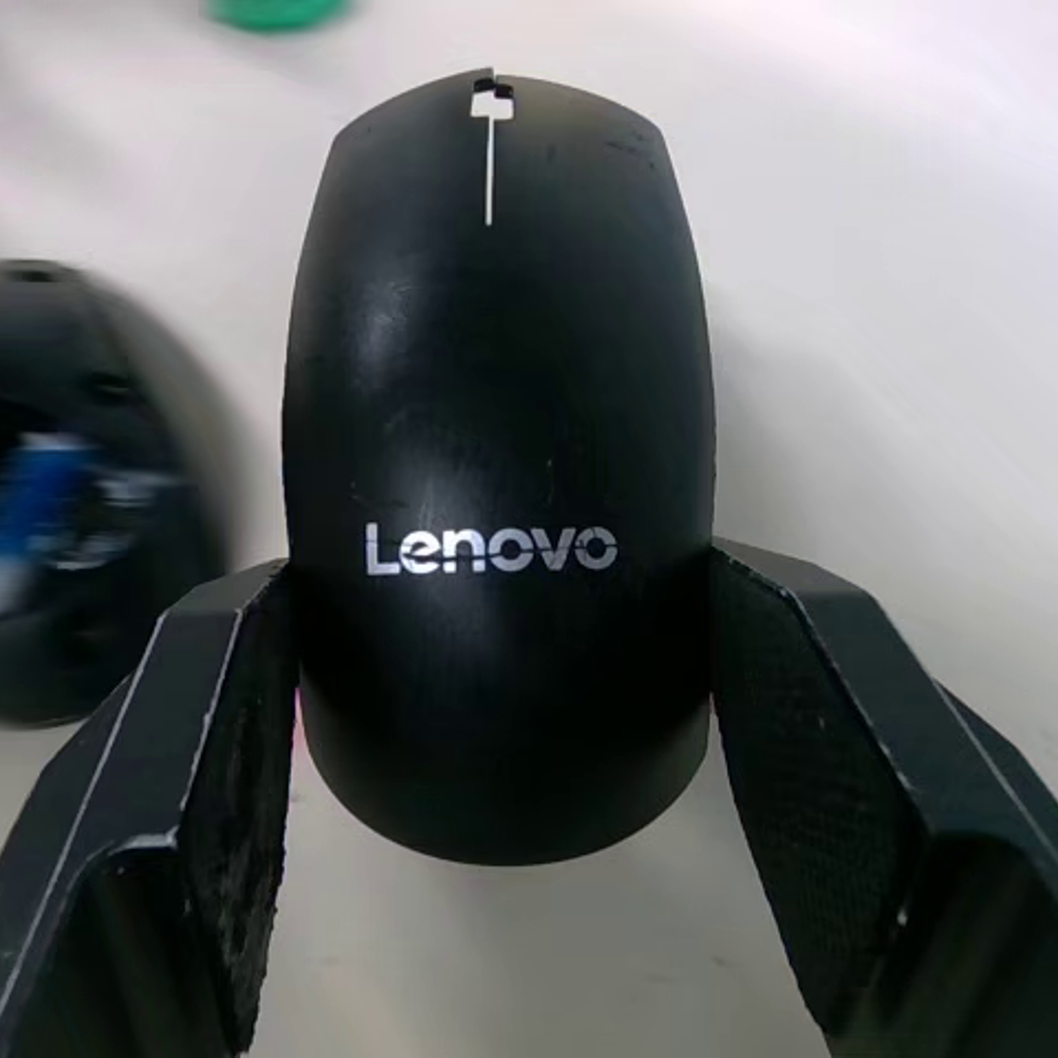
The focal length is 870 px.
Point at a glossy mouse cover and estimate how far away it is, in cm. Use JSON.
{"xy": [501, 395], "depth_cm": 8.8}
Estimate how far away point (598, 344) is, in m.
0.09
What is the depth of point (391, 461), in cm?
8.9
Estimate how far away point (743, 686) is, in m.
0.08
